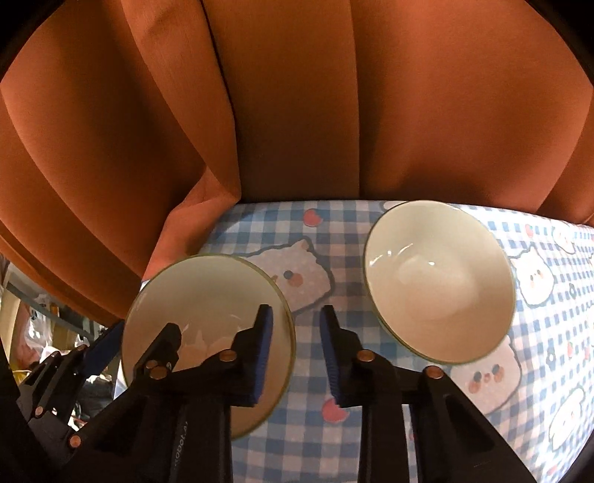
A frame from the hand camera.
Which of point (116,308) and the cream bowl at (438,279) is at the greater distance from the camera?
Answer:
It would be point (116,308).
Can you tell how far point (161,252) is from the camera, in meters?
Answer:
Roughly 0.224 meters.
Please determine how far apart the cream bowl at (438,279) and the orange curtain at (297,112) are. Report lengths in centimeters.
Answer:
About 17.6 centimeters.
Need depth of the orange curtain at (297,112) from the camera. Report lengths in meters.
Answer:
Around 0.151 meters.
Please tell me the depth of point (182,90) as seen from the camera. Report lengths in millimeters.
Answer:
That's 104 millimeters.
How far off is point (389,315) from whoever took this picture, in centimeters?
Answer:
Approximately 12.4 centimeters.
